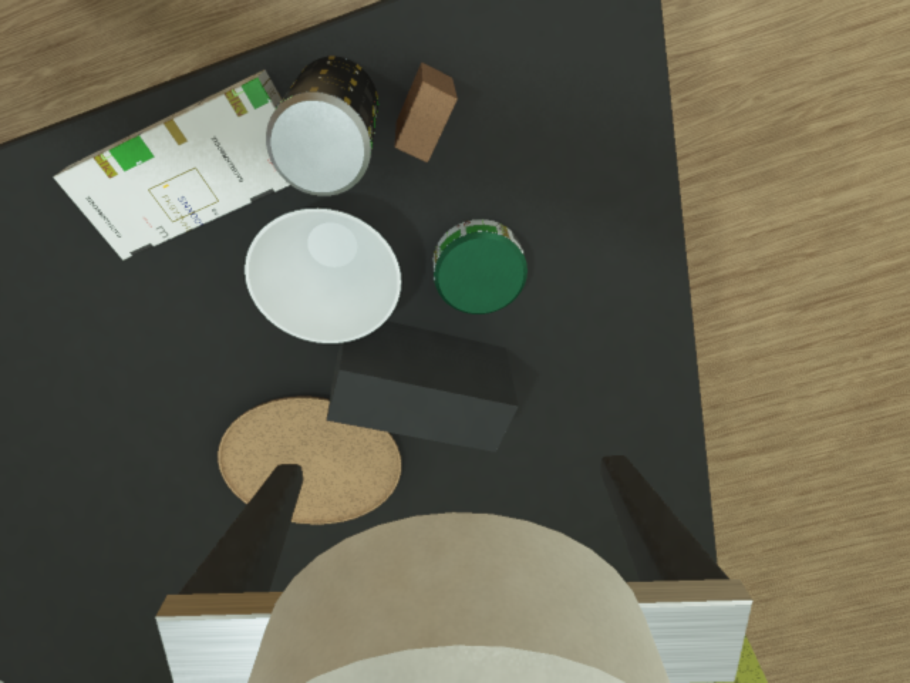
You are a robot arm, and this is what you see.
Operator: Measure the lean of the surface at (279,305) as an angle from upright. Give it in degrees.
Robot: about 27 degrees
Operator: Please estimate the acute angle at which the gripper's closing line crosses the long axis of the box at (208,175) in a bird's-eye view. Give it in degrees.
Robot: about 22 degrees
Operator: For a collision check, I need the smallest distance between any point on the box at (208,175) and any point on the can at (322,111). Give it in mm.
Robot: about 6mm
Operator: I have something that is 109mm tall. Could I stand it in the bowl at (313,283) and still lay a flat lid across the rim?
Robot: no
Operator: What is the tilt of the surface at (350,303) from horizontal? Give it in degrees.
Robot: about 59 degrees
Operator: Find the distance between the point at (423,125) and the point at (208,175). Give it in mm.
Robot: about 183mm
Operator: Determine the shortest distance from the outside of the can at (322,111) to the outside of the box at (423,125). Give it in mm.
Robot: about 16mm
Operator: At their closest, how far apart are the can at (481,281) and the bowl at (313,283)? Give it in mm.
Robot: about 43mm
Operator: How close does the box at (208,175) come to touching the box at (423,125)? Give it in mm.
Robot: about 75mm
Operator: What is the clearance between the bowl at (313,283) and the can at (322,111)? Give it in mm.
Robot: about 31mm
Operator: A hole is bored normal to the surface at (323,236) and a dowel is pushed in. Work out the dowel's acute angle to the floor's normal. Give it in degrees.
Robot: about 0 degrees
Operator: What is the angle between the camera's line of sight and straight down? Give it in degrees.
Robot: about 35 degrees
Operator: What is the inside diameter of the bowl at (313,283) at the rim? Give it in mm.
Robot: about 121mm
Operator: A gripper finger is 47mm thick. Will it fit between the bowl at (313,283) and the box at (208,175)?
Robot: no
